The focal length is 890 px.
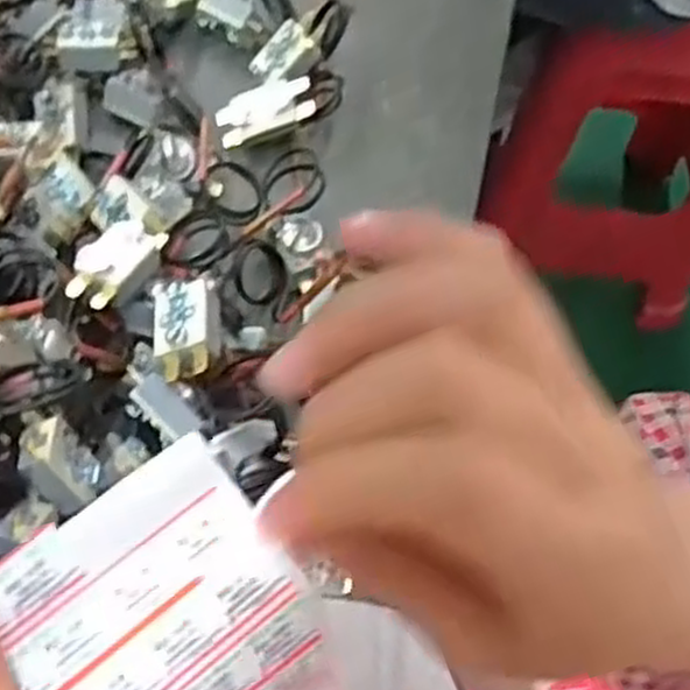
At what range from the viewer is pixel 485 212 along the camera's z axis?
135.0 cm

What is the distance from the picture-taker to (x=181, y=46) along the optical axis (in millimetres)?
650

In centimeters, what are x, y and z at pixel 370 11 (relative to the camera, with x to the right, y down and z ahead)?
(1.2, -22.3, 67.4)

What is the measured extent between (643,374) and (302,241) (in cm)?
93.0

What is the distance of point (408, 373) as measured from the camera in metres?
0.17

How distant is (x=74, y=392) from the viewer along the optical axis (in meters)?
0.42

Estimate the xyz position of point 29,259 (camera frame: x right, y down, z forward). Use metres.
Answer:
(-0.162, -0.042, 0.455)

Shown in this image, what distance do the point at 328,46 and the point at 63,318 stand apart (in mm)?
283

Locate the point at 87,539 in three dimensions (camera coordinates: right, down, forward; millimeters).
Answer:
(-62, 46, 204)

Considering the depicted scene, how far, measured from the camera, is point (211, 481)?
0.22 meters

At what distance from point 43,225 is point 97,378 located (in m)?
0.12

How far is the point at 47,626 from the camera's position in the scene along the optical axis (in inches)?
7.65

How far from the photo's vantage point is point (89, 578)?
7.95 inches

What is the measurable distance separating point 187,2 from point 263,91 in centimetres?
10.1

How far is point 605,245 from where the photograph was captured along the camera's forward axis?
1344 millimetres

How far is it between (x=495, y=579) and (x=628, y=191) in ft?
5.21

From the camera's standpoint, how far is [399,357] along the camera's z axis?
167 millimetres
